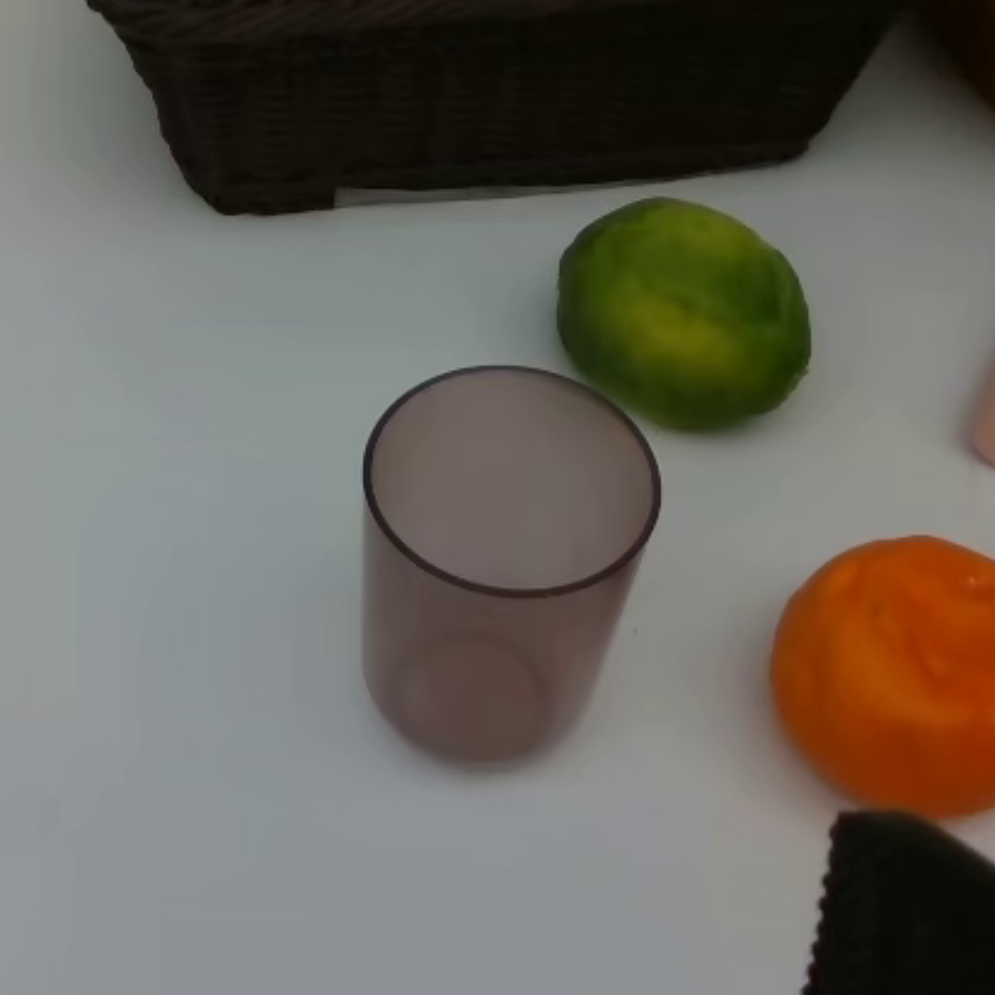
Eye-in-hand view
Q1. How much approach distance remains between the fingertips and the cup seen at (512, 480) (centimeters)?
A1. 23.1 cm.

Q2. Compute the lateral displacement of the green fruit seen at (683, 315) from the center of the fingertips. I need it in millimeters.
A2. 103 mm right.

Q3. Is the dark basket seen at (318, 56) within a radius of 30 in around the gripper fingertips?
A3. Yes.

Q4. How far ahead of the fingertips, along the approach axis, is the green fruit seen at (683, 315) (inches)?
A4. 12.5 in.

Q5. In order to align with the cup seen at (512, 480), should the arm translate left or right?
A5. Right.

